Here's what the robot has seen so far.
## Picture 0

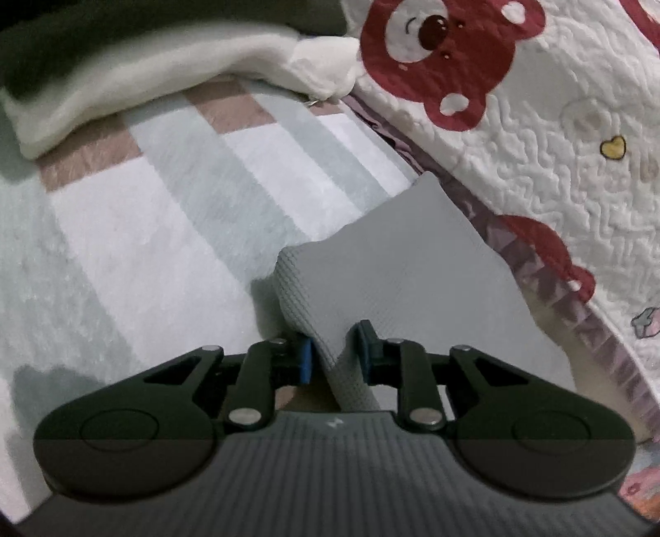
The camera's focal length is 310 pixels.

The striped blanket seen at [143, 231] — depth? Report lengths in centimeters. 13.7 centimeters.
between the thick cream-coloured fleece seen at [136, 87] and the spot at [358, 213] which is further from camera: The spot at [358, 213].
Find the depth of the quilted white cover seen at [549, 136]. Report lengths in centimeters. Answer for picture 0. 29.3 centimeters.
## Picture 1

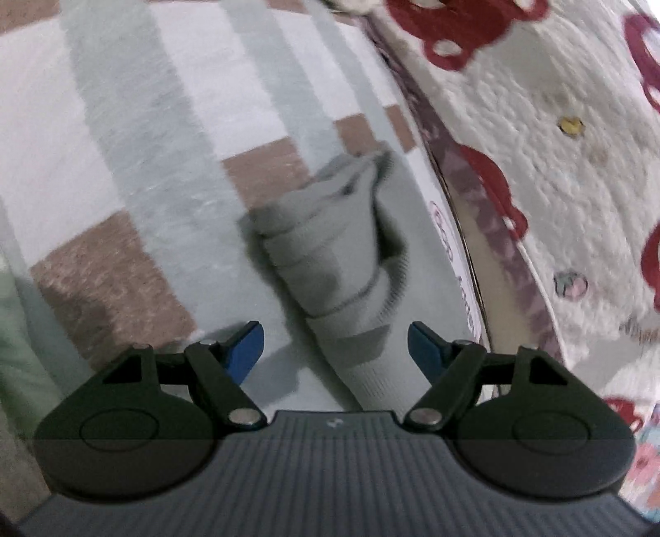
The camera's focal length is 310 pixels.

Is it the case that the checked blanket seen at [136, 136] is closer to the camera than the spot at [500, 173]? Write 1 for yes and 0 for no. 1
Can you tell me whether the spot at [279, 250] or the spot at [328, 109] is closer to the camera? The spot at [279, 250].
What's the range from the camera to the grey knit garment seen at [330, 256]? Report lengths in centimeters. 15.8 centimeters.
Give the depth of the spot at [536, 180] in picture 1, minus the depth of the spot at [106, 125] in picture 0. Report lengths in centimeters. 25.6 centimeters.
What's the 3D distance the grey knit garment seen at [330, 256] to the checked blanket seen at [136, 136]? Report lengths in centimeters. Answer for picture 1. 11.9 centimeters.
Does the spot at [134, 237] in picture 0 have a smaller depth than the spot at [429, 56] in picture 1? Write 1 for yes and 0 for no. 1
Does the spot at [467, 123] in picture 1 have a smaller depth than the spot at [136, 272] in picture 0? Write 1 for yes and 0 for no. 0
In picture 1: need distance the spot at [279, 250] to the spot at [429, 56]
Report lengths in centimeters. 42.6 centimeters.
